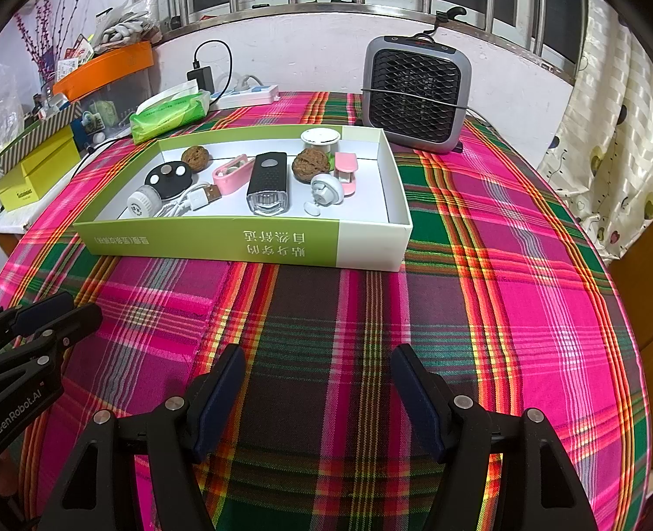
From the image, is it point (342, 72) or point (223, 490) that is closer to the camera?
point (223, 490)

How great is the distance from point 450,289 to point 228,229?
132 mm

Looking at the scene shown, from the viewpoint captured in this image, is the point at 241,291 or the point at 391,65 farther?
the point at 391,65

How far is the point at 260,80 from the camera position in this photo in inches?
19.67

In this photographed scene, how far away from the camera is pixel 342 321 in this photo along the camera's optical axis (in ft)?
0.442

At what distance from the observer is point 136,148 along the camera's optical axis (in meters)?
0.321

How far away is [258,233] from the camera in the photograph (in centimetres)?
13.7

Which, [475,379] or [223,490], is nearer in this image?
[223,490]

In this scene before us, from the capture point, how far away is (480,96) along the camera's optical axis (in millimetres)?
438

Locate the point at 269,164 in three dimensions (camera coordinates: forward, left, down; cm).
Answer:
(19.5, 4.4, -7.9)

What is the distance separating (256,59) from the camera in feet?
1.509

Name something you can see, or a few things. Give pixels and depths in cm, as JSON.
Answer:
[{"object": "pink clip", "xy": [229, 174], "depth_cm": 19.6}, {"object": "white ribbed cap", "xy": [144, 203], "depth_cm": 17.2}, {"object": "black round key fob", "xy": [168, 177], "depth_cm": 20.1}, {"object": "plaid-covered worktop", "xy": [514, 294], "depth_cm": 14.6}, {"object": "shallow green-and-white cardboard box", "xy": [239, 246], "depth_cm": 14.6}, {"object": "white suction hook", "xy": [327, 190], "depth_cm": 18.1}]

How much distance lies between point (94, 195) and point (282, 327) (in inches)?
12.20

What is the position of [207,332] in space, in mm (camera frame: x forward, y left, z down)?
(128, 62, 34)

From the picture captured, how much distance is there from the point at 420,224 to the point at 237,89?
45.6cm

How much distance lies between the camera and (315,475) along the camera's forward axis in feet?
0.276

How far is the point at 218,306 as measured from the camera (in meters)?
0.138

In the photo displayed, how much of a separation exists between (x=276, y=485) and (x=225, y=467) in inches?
0.91
